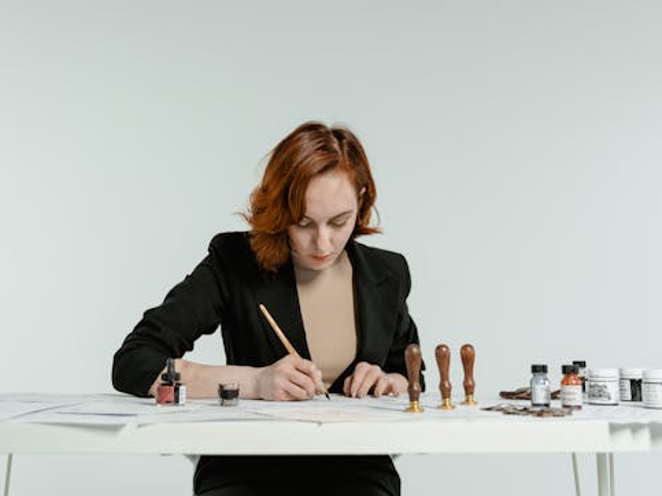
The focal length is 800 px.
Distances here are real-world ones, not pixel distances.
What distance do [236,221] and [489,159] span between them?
3.45ft

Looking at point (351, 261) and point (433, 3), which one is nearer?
point (351, 261)

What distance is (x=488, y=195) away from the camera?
3.22 m

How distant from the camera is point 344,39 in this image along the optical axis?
131 inches

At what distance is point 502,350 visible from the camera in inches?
124

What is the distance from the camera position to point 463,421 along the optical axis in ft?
3.83

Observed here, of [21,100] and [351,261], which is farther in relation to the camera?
[21,100]

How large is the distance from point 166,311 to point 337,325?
42 cm

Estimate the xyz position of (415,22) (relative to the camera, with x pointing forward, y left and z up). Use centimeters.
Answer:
(334, -35, 94)

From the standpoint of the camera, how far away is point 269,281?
1.93 m

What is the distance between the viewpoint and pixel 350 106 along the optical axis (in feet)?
10.7

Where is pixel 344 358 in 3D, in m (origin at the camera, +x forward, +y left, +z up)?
(1.91, -0.03, -0.26)

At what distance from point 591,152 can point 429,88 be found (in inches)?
27.6

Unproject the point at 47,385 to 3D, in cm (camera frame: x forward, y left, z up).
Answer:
(304, 109, -53)

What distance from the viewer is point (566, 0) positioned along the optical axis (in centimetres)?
335

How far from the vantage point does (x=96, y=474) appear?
9.84 ft

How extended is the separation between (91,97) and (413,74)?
1.32 metres

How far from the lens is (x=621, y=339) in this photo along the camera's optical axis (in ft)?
10.5

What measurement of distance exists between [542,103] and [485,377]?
1.13 metres

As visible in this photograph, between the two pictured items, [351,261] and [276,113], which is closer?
[351,261]

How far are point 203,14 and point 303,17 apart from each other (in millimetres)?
415
